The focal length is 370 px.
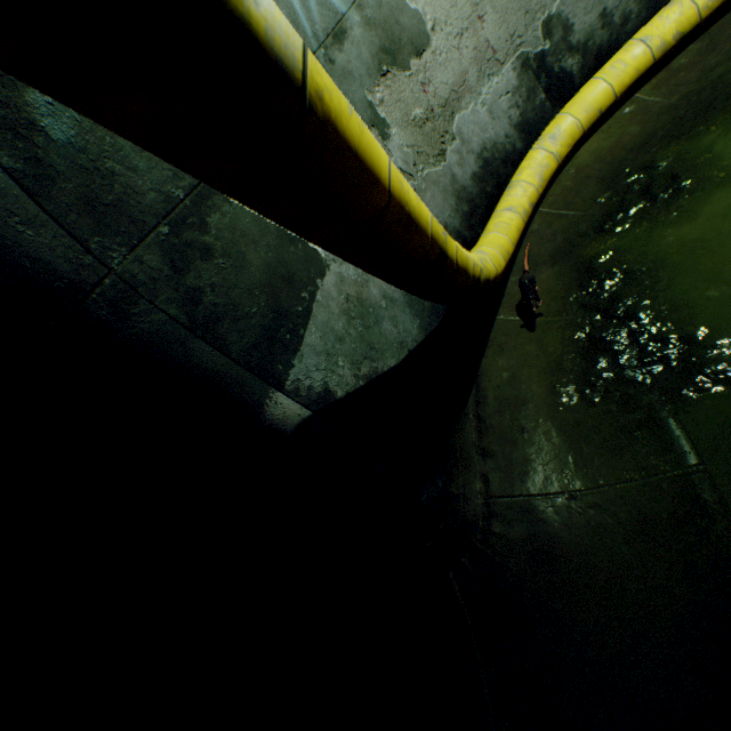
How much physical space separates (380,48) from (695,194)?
3304 mm

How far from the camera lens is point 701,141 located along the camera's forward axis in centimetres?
356

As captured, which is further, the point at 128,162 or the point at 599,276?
the point at 599,276

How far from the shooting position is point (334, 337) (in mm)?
2594

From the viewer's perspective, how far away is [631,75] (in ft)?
13.4

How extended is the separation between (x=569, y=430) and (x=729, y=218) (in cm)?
228

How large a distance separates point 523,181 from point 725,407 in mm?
3097

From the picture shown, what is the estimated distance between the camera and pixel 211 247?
2.06 m

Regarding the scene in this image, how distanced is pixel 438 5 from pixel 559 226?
2591 millimetres

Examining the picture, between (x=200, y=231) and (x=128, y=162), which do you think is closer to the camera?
(x=128, y=162)

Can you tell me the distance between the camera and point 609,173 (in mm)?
4168

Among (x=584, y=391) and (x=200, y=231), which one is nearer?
(x=200, y=231)

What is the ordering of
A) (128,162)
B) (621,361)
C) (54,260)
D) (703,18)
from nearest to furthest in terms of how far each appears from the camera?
(54,260) → (128,162) → (621,361) → (703,18)

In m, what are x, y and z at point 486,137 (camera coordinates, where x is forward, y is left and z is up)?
(4.33, -1.43, 2.70)

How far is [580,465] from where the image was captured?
271 centimetres

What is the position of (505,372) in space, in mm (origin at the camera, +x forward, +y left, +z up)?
(3498, -1339, -71)

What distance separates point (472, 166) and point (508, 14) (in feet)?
4.92

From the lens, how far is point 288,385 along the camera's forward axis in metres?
2.09

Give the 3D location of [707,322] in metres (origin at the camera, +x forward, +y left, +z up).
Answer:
(2.78, -2.60, 0.33)

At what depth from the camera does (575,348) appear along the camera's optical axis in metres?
3.31

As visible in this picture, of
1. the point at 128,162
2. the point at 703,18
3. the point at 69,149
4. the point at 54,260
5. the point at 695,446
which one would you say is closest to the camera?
the point at 54,260

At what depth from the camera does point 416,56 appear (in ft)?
12.3

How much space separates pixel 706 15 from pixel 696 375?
160 inches
